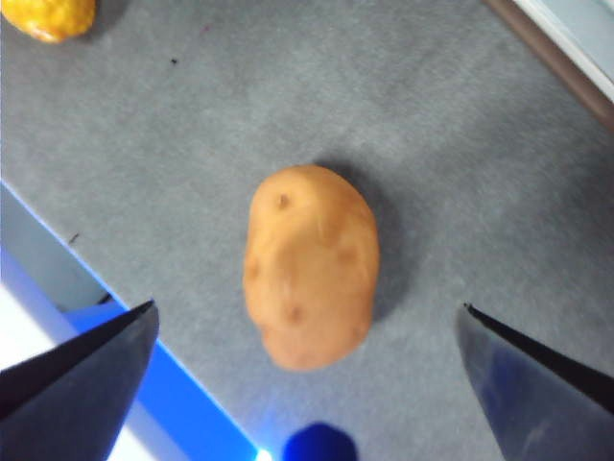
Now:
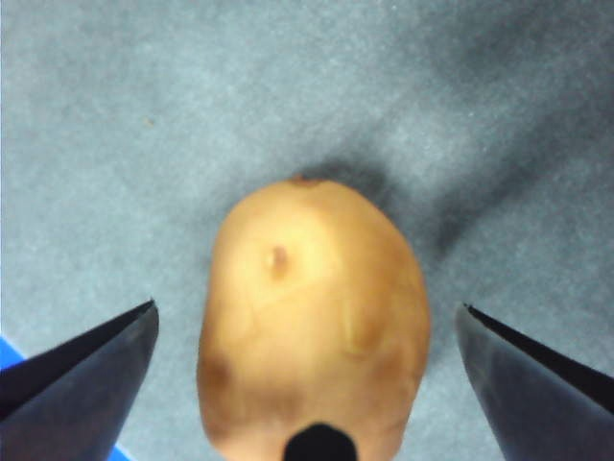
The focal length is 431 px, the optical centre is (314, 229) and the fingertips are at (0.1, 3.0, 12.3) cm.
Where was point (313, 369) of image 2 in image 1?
[302, 252]
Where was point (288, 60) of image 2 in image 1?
[286, 108]
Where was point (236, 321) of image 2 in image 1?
[262, 236]
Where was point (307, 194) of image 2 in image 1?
[299, 169]
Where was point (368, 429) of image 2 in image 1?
[338, 289]
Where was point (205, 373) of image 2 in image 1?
[248, 272]
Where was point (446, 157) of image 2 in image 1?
[387, 150]
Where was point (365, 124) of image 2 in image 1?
[335, 138]
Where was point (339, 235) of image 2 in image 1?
[314, 185]
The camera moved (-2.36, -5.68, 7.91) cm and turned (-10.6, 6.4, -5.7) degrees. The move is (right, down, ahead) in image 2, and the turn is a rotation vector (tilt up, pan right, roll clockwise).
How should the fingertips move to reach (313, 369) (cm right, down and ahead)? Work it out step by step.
Match in image 1: (302, 252)
Lens distortion: small
Without the rotation = (302, 252) rotated by (10.6, -6.4, 5.7) degrees = (255, 168)
Disparity in y = 168 - 369 = -201 px
Pixels from centre = 168 - 229 = -61 px
Depth = (focal length · move down - pixels from centre · move ahead) / disparity = (431 · (-5.68) - (-61) · 7.91) / (-201) = (-2448.08 - (-482.51)) / (-201) = -1965.57 / (-201) = 9.8 cm
Right of the camera = (x - centre x) · depth / focal length = (313 - 314) · 9.8 / 431 = 0.0 cm
Down from the camera = (y - centre y) · depth / focal length = (369 - 229) · 9.8 / 431 = 3.2 cm
From the fingertips = (right, down, depth) - fingertips = (0.0, 3.2, 9.8) - (0.1, 3.0, 12.3) = (-0.1, 0.2, -2.5) cm
Is that point where the fingertips would close? yes
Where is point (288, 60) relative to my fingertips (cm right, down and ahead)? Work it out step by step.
Match in image 1: (286, 108)
Lens distortion: small
Without the rotation = (286, 108) rotated by (10.6, -6.4, 5.7) degrees = (251, 9)
Disparity in y = 9 - 60 = -51 px
Pixels from centre = 9 - 229 = -220 px
Depth = (focal length · move down - pixels from centre · move ahead) / disparity = (431 · (-5.68) - (-220) · 7.91) / (-51) = (-2448.08 - (-1740.2)) / (-51) = -707.88 / (-51) = 13.9 cm
Right of the camera = (x - centre x) · depth / focal length = (288 - 314) · 13.9 / 431 = -0.8 cm
Down from the camera = (y - centre y) · depth / focal length = (60 - 229) · 13.9 / 431 = -5.5 cm
From the fingertips = (right, down, depth) - fingertips = (-0.8, -5.5, 13.9) - (0.1, 3.0, 12.3) = (-0.9, -8.5, 1.6) cm
Is that point where the fingertips would close? no
